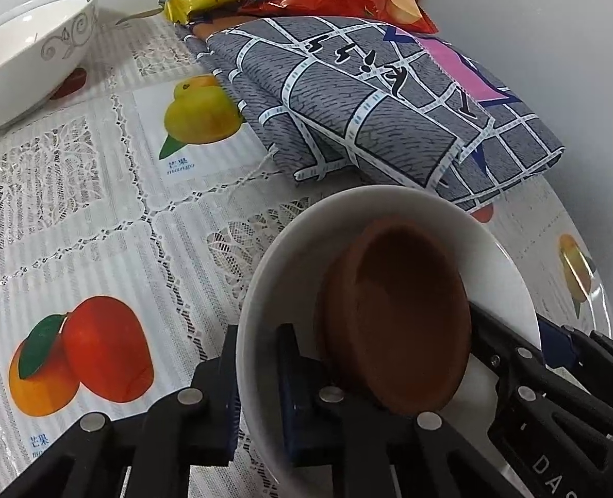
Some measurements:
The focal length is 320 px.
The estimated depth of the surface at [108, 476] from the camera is 0.05 m.
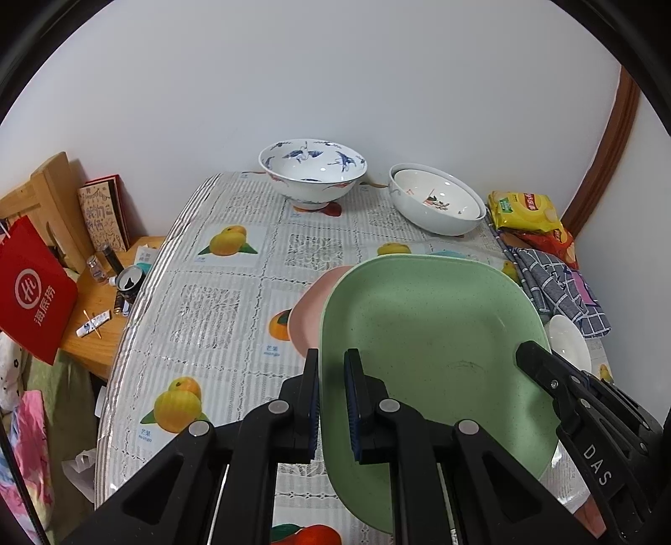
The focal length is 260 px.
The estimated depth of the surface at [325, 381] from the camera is 0.11 m.
